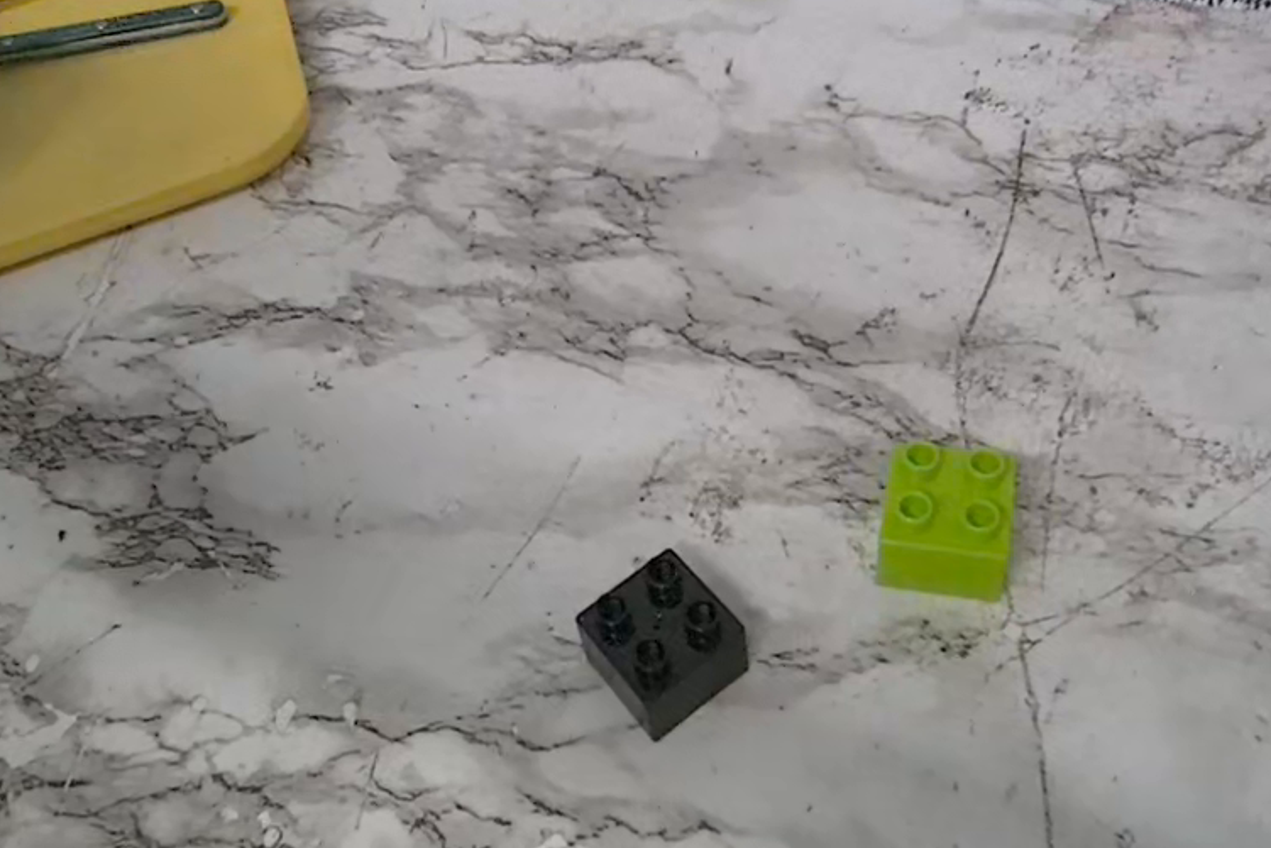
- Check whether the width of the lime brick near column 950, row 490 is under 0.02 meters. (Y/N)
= N
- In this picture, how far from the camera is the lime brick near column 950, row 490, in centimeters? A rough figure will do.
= 30
